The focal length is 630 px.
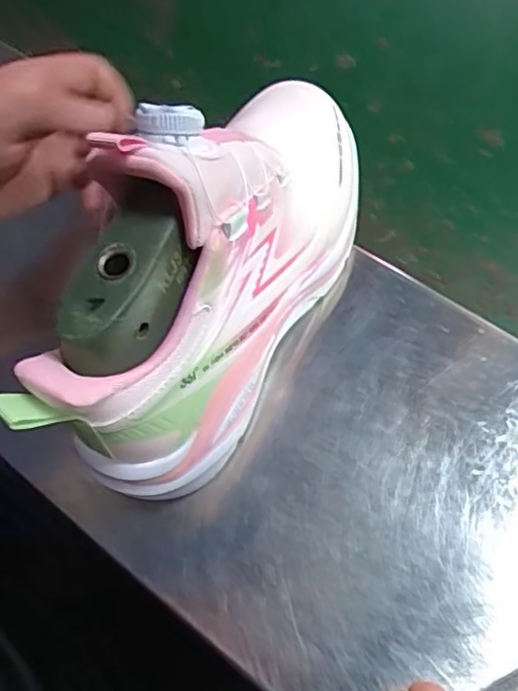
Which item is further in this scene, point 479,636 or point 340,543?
point 340,543

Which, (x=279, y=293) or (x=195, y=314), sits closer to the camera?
(x=195, y=314)

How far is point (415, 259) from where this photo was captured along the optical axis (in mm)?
423

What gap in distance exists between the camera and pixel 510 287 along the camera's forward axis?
40.4cm

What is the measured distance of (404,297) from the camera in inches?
14.89

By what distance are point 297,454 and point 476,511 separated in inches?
3.92

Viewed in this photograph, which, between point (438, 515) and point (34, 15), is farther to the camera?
point (34, 15)

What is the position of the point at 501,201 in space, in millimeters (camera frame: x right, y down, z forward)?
(165, -98, 428)

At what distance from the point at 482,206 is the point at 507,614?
0.878 ft

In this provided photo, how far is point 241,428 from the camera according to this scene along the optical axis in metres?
0.34

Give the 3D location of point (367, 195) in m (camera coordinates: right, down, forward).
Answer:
(0.077, -0.105, 0.449)

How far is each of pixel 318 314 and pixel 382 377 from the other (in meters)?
0.06

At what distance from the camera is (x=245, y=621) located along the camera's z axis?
0.31 metres

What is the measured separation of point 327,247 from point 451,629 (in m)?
0.22

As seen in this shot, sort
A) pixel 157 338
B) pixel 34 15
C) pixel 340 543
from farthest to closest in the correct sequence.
1. pixel 34 15
2. pixel 340 543
3. pixel 157 338

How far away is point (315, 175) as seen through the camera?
36.6 cm

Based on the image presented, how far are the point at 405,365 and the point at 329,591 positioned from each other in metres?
0.13

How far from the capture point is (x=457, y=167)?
0.45 m

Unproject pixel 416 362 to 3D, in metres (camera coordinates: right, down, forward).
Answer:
(0.091, 0.010, 0.359)

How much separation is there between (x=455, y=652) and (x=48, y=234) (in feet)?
1.19

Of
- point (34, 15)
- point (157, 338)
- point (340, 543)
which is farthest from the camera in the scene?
point (34, 15)

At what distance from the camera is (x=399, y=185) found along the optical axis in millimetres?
456

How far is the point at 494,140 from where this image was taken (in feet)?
1.47
